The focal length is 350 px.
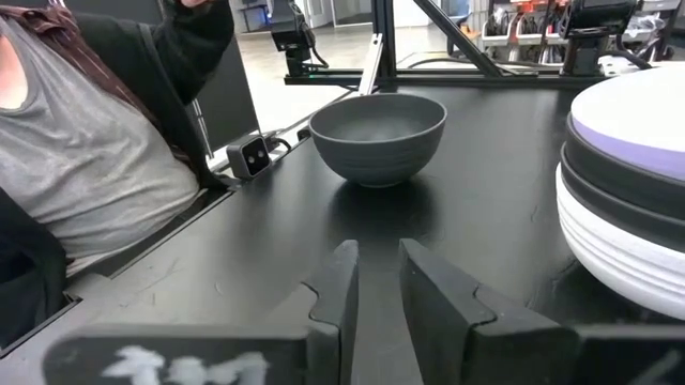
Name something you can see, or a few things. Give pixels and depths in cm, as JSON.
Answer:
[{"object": "person", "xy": [96, 160], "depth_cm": 46.2}]

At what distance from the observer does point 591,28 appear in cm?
55.2

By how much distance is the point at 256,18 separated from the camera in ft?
15.553

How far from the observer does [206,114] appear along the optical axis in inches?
101.56

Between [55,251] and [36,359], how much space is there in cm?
18.1

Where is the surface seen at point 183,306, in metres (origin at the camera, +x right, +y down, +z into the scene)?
(-0.128, 0.090, 0.275)

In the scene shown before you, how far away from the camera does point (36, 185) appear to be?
1.351ft

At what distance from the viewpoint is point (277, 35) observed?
2.648ft

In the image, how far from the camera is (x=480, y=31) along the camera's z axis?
216.9 centimetres

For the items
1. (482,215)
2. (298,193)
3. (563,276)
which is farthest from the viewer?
(298,193)

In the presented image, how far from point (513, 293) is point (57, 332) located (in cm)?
34.7

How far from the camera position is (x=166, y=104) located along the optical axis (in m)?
0.559

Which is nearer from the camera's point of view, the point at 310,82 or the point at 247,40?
the point at 310,82

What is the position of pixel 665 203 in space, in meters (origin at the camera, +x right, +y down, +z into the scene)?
(0.151, 0.005, 0.161)

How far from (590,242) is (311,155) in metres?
0.358

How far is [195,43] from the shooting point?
53.5cm

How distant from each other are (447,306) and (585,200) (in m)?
0.179

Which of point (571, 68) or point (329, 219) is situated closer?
point (329, 219)
